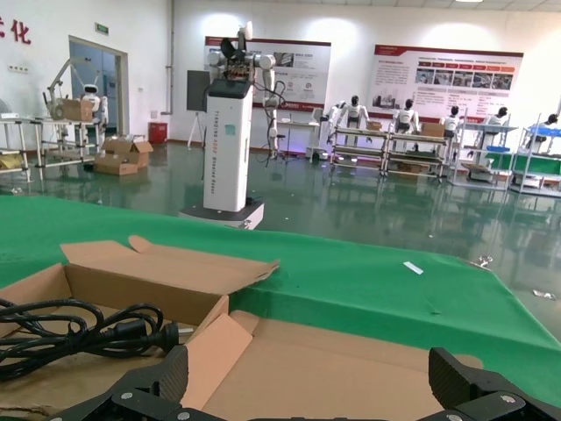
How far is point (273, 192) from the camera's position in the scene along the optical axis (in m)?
4.222

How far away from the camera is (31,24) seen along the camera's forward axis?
175.89 inches

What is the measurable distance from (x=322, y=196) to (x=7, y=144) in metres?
4.081

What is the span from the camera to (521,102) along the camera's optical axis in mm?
5698

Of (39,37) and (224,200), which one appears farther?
(39,37)

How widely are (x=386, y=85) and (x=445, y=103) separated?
107.2cm

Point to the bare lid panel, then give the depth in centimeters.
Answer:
(351,364), 39.8 centimeters

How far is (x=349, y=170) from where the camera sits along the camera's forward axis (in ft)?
19.132

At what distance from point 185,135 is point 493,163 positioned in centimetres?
555.1

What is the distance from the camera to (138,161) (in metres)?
4.887

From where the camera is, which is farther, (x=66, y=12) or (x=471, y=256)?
(x=66, y=12)

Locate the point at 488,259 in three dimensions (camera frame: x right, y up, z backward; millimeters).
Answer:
(1652, -373, -2727)

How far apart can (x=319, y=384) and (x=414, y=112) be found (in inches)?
240.21

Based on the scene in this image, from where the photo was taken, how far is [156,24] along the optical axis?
6280 millimetres

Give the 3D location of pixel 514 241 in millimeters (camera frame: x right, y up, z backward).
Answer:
(2191, -274, -3215)

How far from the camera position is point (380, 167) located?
5.877 meters

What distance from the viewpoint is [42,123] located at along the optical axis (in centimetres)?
418.0

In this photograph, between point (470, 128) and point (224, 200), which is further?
point (470, 128)
